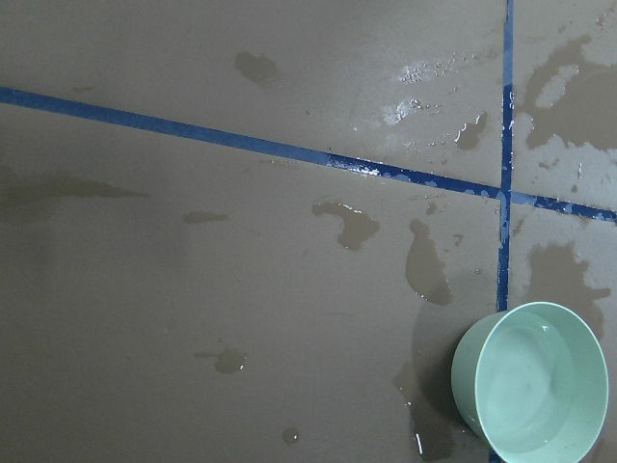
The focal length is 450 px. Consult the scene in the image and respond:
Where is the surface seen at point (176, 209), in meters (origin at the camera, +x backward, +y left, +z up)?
(-0.296, 0.087, 0.016)

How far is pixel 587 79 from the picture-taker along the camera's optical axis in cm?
42.1

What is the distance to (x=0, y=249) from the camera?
263mm

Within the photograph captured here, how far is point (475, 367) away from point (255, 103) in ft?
0.784

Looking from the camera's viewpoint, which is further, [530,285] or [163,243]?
[530,285]

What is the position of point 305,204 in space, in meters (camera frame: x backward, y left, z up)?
(-0.324, 0.003, 0.022)

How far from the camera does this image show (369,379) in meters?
0.325

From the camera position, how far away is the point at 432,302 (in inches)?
13.68

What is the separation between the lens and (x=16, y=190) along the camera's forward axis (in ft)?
0.882

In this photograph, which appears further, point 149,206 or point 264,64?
point 264,64

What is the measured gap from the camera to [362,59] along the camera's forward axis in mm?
350

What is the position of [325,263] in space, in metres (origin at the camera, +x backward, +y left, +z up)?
(-0.324, -0.012, -0.021)

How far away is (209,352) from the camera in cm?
29.4

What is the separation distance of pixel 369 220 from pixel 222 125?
0.127 meters

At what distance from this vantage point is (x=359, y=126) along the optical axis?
13.51 inches

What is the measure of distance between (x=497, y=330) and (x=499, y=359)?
2.3 cm

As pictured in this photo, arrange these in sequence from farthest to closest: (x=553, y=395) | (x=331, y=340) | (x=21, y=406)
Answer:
(x=553, y=395) → (x=331, y=340) → (x=21, y=406)

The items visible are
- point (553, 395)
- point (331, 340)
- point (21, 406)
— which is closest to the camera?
point (21, 406)

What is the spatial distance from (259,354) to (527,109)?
31.0cm

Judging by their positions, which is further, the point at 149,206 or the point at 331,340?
the point at 331,340

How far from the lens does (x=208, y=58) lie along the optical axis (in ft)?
1.025

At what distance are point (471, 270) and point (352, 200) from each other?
0.116 metres

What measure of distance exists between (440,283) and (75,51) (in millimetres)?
303
